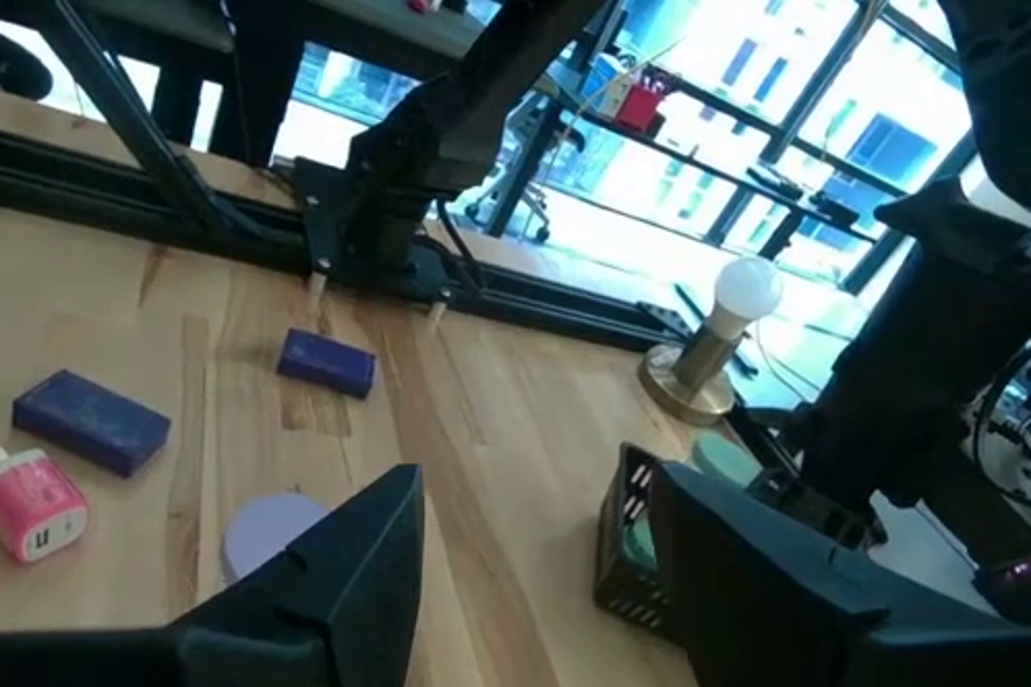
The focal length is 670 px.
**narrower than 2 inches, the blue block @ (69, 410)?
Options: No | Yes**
Yes

